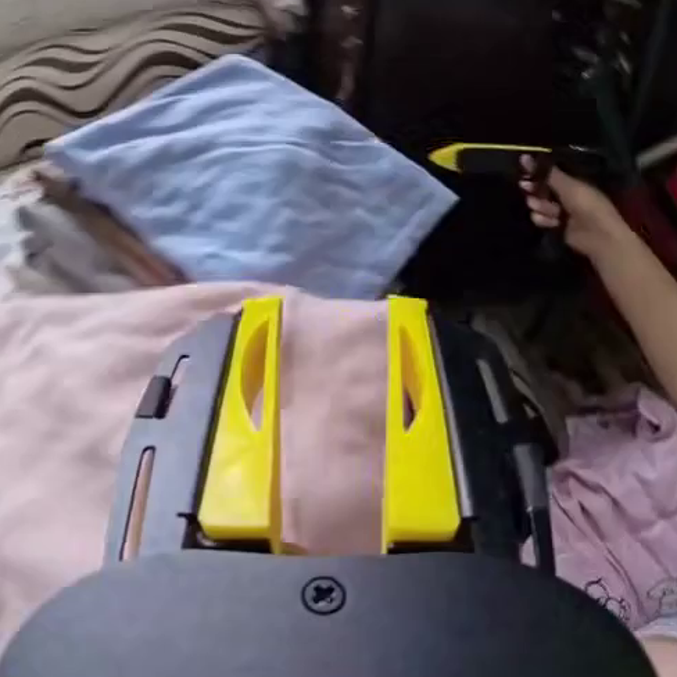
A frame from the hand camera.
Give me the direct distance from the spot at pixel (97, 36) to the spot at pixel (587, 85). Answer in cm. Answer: 117.6 centimetres
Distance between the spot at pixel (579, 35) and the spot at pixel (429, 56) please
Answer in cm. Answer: 32.9 centimetres
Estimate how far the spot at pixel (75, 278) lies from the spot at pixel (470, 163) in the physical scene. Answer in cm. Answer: 41.4 centimetres
